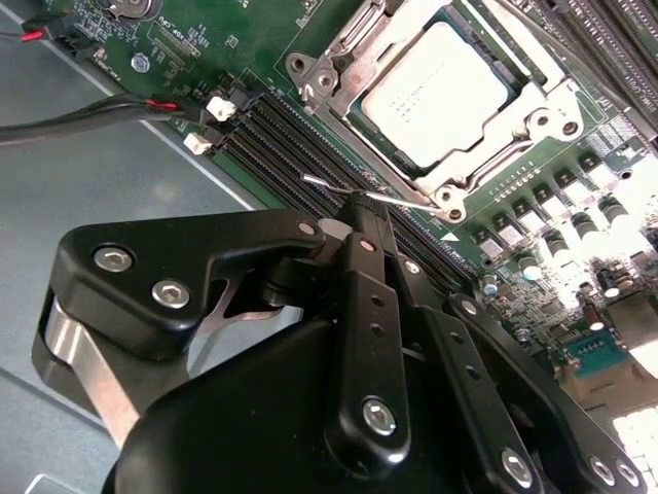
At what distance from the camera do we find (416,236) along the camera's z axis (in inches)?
7.56

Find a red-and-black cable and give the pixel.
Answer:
(104, 108)

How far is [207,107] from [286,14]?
0.046 metres

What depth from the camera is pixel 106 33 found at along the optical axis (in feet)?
0.558

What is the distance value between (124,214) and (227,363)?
0.342 feet

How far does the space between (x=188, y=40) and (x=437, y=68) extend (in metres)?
0.100

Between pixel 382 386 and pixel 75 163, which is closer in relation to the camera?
pixel 382 386

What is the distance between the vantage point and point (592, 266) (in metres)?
0.188

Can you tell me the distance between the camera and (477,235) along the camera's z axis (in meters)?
0.190

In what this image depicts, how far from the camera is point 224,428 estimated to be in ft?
0.190

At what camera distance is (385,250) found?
130mm

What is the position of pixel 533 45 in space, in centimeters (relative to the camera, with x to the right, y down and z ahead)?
(7.2, -7.0, 14.1)

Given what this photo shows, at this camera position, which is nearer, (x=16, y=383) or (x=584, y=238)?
(x=16, y=383)

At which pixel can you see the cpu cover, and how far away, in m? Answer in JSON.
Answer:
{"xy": [331, 65], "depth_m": 0.154}

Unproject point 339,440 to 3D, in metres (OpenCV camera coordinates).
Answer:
(0.002, 0.029, 0.061)

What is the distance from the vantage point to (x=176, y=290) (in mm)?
74

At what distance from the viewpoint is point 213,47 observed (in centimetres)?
16.5

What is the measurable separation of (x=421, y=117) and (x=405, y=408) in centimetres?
11.9
